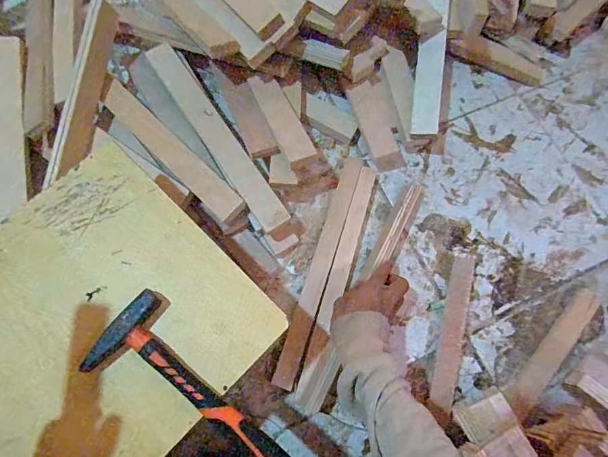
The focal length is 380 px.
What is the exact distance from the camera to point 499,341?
0.53 meters

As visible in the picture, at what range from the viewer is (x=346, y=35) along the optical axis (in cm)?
55.0

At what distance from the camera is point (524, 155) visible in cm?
61.4

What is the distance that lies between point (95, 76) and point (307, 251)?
0.40 metres

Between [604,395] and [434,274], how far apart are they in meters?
0.23

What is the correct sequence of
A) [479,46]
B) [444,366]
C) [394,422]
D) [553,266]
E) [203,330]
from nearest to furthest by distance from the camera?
1. [394,422]
2. [203,330]
3. [444,366]
4. [553,266]
5. [479,46]

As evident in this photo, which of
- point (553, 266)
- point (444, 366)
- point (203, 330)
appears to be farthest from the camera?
point (553, 266)

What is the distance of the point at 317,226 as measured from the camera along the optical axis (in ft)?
1.85

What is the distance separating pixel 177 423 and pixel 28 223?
0.873 ft

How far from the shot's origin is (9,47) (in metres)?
0.58

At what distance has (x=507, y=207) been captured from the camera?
1.925 ft

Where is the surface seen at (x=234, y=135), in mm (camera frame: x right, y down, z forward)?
(-99, -133, 550)

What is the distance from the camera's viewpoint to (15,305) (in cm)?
39.1

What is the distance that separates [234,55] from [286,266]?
0.30 m

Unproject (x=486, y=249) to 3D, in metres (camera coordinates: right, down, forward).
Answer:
(0.270, 0.030, 0.566)

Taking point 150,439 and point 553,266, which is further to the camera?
point 553,266

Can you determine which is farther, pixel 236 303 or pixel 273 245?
pixel 273 245

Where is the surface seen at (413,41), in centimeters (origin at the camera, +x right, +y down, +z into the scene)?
(16.8, -28.6, 58.6)

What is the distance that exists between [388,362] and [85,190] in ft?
1.23

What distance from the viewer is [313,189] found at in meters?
0.60

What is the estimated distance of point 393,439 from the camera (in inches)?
13.56

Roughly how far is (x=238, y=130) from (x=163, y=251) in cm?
22.5

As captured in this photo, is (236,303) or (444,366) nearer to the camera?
(236,303)
